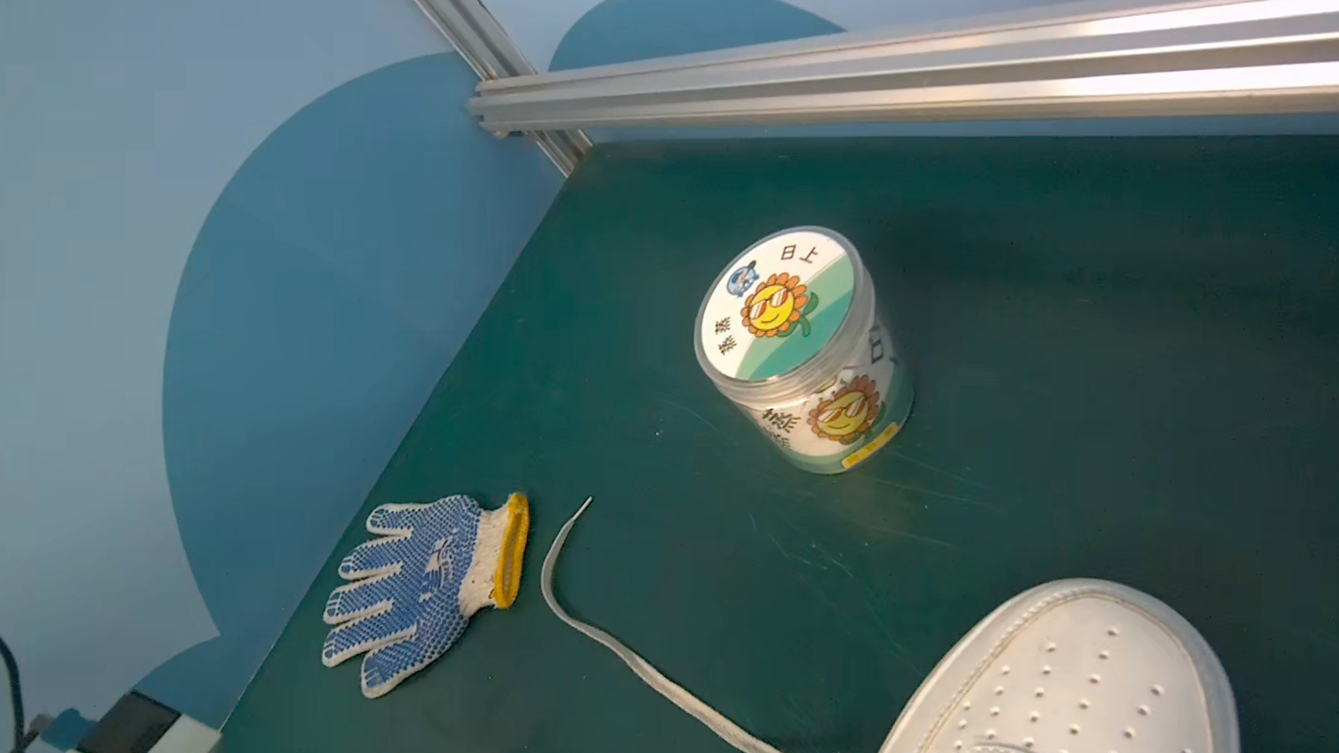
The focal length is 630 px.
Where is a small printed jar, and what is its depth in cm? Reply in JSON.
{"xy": [796, 351], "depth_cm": 26.4}
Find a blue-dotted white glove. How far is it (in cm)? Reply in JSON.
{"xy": [434, 569], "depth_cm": 46.5}
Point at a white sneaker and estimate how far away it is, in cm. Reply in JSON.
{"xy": [1070, 717], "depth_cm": 18.5}
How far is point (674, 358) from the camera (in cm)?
43.1
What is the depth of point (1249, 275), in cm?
26.4
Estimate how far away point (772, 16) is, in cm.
39.5
